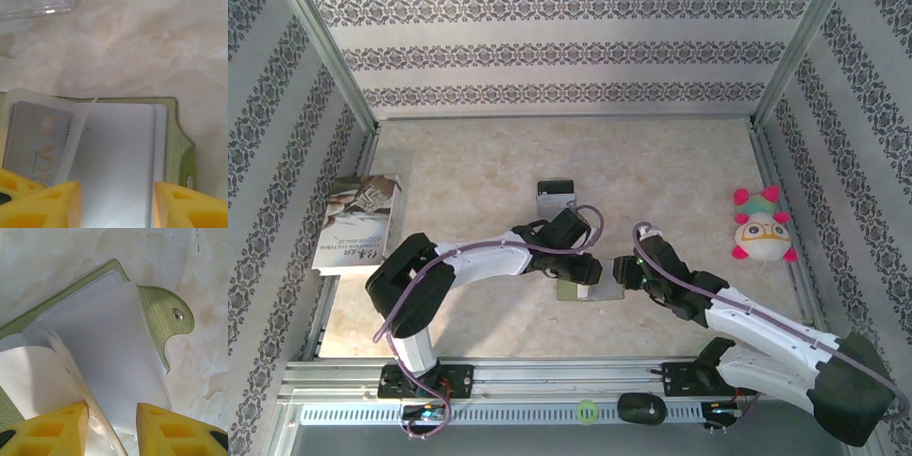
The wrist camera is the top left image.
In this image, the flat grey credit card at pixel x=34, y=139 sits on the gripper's left.
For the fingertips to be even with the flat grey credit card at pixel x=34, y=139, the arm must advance 62 millimetres.
